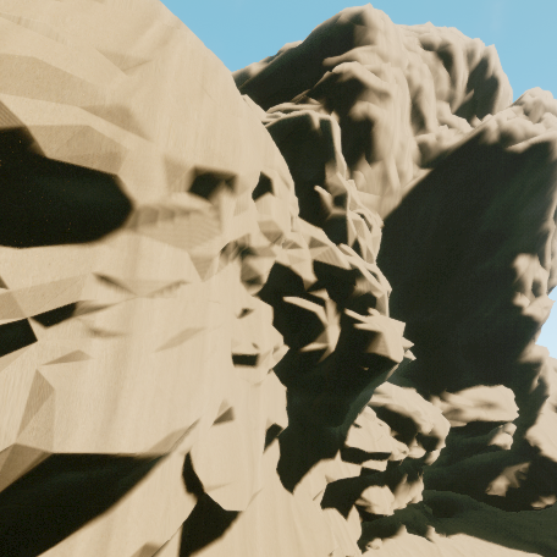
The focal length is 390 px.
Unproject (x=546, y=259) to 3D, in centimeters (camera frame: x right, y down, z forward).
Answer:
(2234, -156, 3182)

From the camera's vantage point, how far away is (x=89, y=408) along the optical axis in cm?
528

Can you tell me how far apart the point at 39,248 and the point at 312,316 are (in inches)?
346

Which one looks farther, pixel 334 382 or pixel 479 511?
pixel 479 511

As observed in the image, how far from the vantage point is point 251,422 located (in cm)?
982

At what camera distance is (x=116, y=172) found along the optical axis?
5.43m

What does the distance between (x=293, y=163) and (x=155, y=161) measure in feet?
32.4

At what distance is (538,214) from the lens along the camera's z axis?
29.4m

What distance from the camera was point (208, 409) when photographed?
816cm

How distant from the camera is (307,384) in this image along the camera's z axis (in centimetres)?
1345

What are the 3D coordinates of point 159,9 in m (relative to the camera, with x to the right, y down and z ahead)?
(-2.67, -6.08, 9.07)

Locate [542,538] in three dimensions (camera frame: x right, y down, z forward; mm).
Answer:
(19826, 19433, 28177)

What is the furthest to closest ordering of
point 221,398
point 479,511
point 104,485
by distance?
point 479,511 > point 221,398 > point 104,485

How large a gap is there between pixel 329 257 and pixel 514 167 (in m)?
19.9

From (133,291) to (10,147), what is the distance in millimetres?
2552

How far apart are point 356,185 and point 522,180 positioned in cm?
1372

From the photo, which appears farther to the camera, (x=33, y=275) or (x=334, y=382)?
(x=334, y=382)

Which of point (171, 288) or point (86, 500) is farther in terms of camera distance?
point (171, 288)

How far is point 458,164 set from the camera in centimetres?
2575

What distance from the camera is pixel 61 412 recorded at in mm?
4934

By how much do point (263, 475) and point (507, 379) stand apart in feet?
89.3

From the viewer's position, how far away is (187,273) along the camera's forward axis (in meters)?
7.85

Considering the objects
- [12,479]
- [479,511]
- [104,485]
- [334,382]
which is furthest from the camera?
[479,511]
